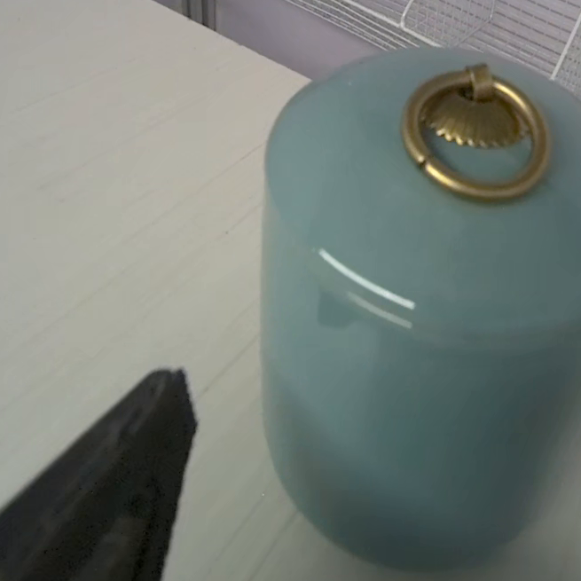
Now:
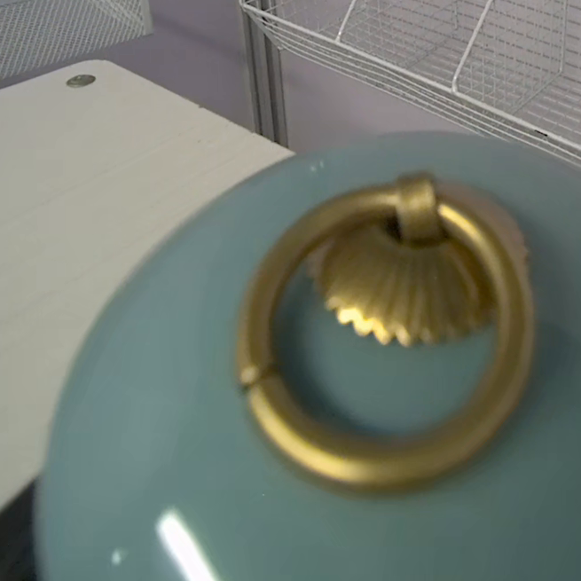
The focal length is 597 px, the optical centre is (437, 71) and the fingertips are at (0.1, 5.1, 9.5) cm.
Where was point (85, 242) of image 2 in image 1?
[110, 124]
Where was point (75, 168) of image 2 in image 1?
[82, 65]
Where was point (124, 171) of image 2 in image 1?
[129, 70]
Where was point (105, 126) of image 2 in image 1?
[100, 29]
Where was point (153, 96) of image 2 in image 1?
[142, 5]
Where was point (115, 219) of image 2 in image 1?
[132, 108]
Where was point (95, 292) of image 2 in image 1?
[137, 154]
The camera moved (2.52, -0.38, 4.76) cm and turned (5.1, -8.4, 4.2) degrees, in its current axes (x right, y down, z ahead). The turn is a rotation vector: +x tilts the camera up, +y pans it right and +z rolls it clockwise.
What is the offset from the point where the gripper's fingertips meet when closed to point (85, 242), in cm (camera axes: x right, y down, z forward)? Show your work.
Match in image 1: (110, 124)
Lens distortion: small
With the camera's turn undone = (110, 124) rotated by (-5.1, 8.4, -4.2) degrees = (219, 193)
Shift in x = 219 − 85 = 134 px
Pixels from centre = 219 − 437 = -218 px
Depth = (focal length × move right − pixels from centre × move ahead) / shift = (597 × 2.52 − (-218) × 4.76) / 134 = (1504.44 − (-1037.68)) / 134 = 2542.12 / 134 = 19.0 cm
Right of the camera ≈ -11.3 cm
Down from the camera ≈ 5.1 cm
From the fingertips = (right, down, depth) − fingertips = (-11.3, 5.1, 19.0) − (0.1, 5.1, 9.5) = (-11.4, 0.0, 9.5) cm
If I closed now, would that point be between the fingertips? no
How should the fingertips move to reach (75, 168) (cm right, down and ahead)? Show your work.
Match in image 1: (82, 65)
Lens distortion: small
With the camera's turn undone = (82, 65) rotated by (-5.1, 8.4, -4.2) degrees = (193, 138)
Shift in x = 193 − 75 = 118 px
Pixels from centre = 193 − 437 = -244 px
Depth = (focal length × move right − pixels from centre × move ahead) / shift = (597 × 2.52 − (-244) × 4.76) / 118 = (1504.44 − (-1161.44)) / 118 = 2665.88 / 118 = 22.6 cm
Right of the camera ≈ -13.8 cm
Down from the camera ≈ 3.4 cm
From the fingertips = (right, down, depth) − fingertips = (-13.8, 3.4, 22.6) − (0.1, 5.1, 9.5) = (-13.9, -1.7, 13.1) cm
If I closed now, would that point be between the fingertips? no
